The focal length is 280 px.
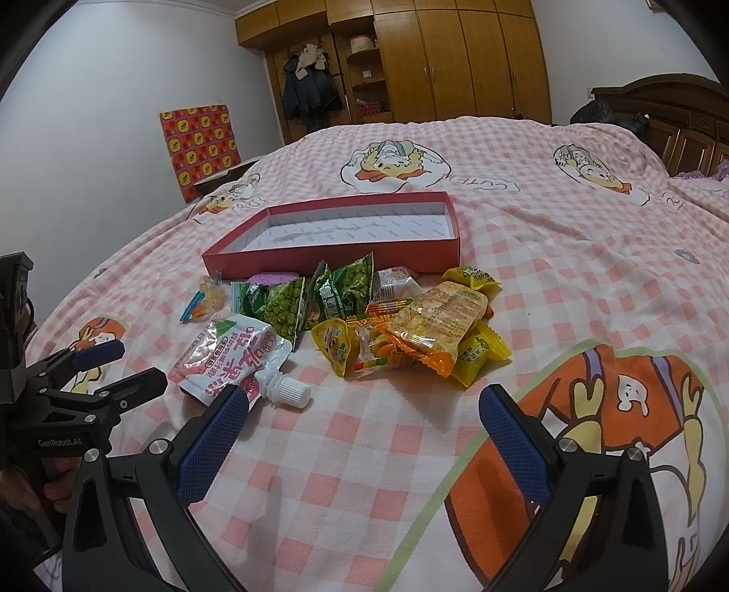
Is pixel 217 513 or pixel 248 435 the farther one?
pixel 248 435

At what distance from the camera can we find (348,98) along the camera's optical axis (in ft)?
8.274

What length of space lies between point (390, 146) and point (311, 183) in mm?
258

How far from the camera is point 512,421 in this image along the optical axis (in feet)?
0.257

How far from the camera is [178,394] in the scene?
0.576 feet

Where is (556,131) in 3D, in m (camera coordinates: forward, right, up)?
(0.609, 0.609, 0.555)

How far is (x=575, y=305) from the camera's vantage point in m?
0.177

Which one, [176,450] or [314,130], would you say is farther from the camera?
[314,130]

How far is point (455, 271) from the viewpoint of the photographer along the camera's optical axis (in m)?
0.225

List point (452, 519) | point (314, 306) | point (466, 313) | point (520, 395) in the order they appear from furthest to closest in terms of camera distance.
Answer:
point (314, 306), point (466, 313), point (520, 395), point (452, 519)

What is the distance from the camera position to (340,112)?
265.4cm

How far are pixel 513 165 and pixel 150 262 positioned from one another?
0.848 m

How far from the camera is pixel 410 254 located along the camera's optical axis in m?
0.238

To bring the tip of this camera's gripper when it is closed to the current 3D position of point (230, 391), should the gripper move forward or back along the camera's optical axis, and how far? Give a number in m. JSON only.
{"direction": "back", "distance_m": 0.033}

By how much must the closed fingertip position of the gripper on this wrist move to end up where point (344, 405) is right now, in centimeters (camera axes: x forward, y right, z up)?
(2.5, -1.3, -2.1)

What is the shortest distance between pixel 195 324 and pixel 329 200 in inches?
10.31

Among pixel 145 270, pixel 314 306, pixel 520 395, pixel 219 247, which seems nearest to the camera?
pixel 520 395

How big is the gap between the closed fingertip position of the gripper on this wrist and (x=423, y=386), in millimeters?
48

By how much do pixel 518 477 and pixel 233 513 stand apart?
134mm

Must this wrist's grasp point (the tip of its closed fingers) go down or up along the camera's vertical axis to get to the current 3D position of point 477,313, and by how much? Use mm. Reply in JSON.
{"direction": "up", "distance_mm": 32}

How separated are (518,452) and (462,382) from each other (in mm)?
87

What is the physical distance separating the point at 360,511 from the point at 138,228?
1993mm

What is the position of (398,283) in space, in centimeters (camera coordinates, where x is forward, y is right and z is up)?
(21.6, 2.6, 1.7)

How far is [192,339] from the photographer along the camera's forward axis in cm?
22.6

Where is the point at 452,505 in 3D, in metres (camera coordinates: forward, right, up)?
(0.104, 0.041, -0.095)

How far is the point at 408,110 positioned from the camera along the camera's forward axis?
214.3 cm

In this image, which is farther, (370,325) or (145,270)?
(145,270)
